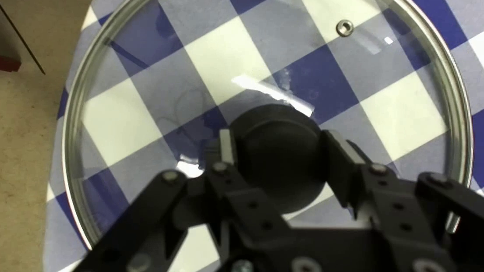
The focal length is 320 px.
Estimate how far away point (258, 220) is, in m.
0.090
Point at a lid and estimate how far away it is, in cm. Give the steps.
Position in the image: (243, 33)
Endpoints: (66, 115), (449, 52)
Size in the image = sqrt((449 - 66)**2 + (115 - 52)**2) = 388 px
Real size ~ 24.4 cm
Distance = focal length * real size / size in the image = 320 * 24.4 / 388 = 20.1 cm
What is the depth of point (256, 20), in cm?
20.7
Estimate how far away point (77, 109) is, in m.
0.205
